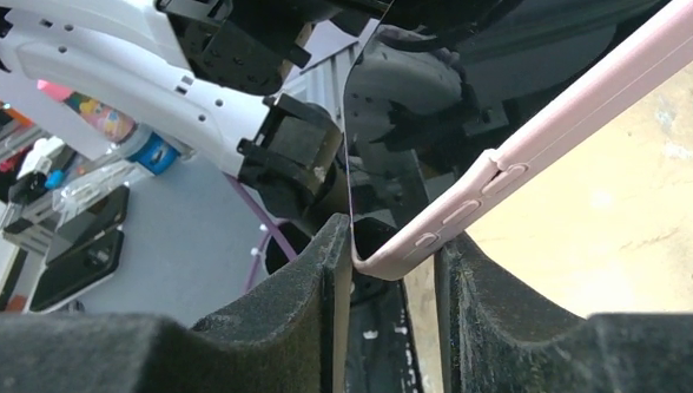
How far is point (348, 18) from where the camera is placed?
25.2cm

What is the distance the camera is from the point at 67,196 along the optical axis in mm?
911

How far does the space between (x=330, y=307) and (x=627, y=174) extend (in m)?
0.382

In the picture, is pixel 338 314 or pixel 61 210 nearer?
pixel 338 314

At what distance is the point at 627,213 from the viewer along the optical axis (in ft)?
1.220

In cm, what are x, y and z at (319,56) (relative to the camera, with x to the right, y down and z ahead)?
(-3.7, -20.2, 73.4)

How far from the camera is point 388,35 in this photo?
0.148 m

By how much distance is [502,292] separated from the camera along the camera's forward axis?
0.285 feet

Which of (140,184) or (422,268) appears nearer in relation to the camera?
(422,268)

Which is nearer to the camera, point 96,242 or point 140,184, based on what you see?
point 96,242

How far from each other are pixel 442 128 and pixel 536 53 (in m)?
0.030

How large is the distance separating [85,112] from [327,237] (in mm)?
694

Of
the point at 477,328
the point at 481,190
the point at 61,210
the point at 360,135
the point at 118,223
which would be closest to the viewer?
the point at 477,328

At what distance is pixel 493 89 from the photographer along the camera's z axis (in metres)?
0.099

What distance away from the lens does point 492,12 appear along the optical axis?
10.2cm

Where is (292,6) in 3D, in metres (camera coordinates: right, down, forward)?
(-0.026, -0.092, 0.249)

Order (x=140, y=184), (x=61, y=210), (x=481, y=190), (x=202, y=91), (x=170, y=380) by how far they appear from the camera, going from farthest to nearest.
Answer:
(x=61, y=210), (x=140, y=184), (x=202, y=91), (x=481, y=190), (x=170, y=380)

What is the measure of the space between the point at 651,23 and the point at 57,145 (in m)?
1.337

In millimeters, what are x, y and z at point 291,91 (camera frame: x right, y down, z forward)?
(-76, -150, 734)

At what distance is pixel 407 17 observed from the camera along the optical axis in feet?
0.453

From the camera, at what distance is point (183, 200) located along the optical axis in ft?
2.399

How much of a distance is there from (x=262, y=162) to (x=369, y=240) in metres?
0.284

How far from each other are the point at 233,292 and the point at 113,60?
27.0 cm
